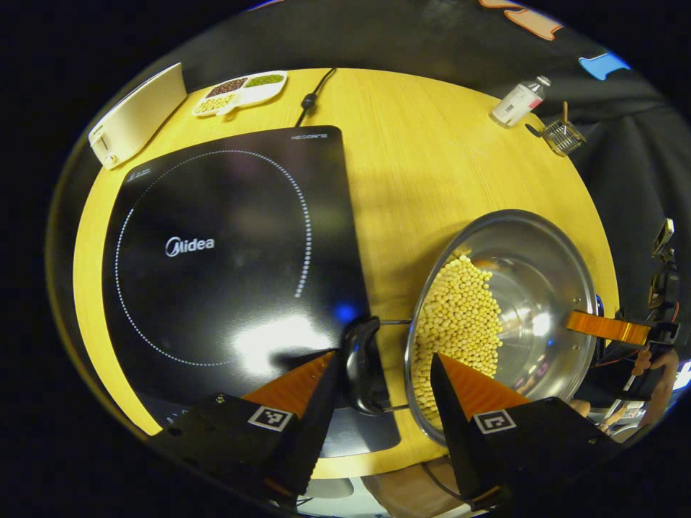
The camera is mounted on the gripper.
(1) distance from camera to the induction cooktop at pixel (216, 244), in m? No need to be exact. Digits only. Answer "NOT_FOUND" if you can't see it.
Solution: 0.16
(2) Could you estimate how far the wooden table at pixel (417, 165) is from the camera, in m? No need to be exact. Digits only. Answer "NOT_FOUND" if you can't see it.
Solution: 0.26
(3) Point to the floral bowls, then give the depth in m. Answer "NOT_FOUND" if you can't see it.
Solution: NOT_FOUND
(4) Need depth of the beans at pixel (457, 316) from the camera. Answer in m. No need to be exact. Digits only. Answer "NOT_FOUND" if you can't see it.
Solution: 0.20
